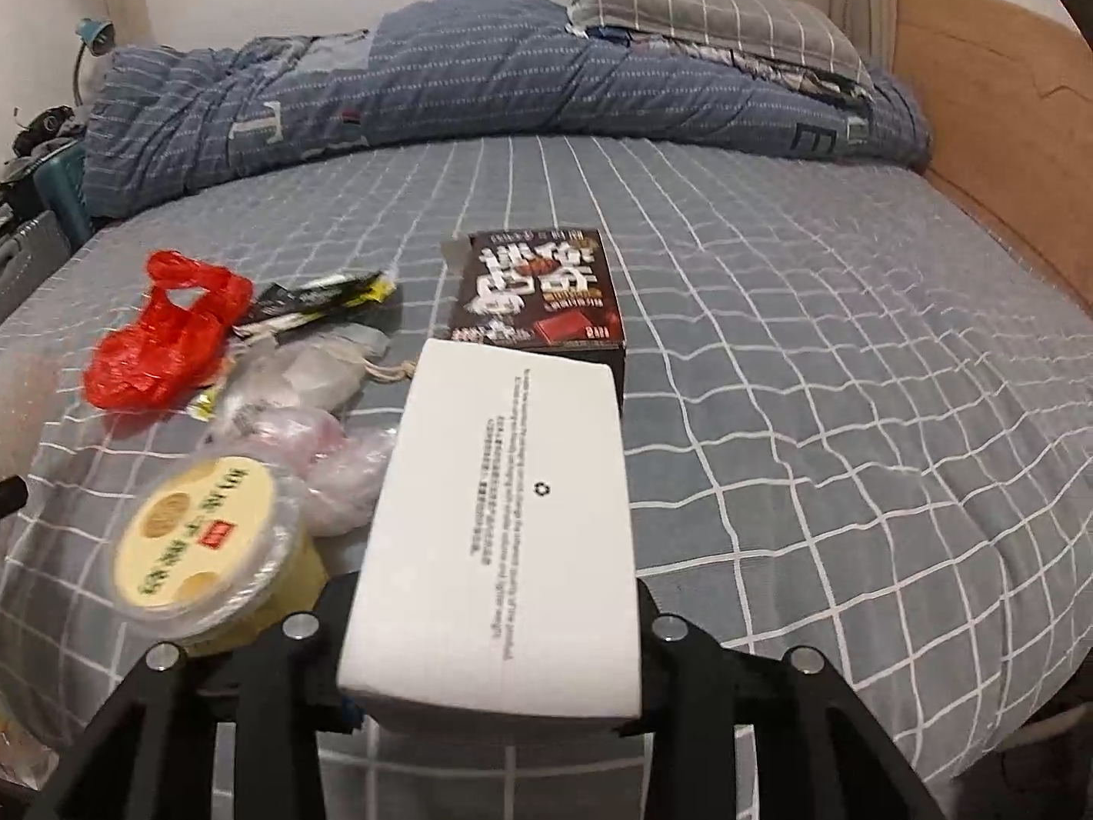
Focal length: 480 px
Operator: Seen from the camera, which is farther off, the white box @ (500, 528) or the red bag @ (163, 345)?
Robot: red bag
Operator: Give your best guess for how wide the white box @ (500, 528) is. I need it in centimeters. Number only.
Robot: 4.9
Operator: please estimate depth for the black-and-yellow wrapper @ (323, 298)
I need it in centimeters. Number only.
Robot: 32.4
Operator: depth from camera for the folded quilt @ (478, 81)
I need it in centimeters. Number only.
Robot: 68.4
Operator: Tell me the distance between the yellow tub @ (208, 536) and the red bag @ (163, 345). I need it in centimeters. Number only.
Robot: 22.4
